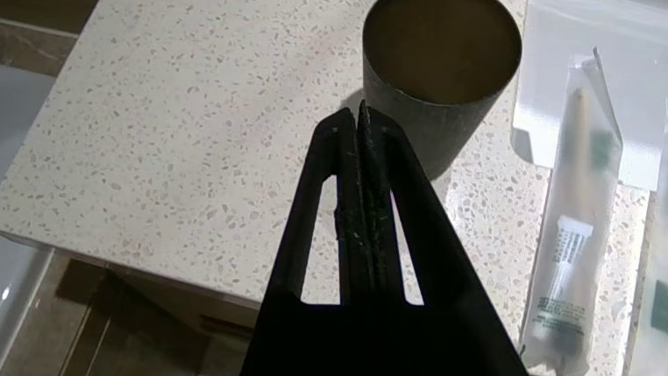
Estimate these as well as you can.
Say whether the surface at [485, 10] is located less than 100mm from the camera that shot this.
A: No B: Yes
A: No
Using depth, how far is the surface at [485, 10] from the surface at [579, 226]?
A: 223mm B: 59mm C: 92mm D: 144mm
D: 144mm
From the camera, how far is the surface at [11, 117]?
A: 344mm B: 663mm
B: 663mm
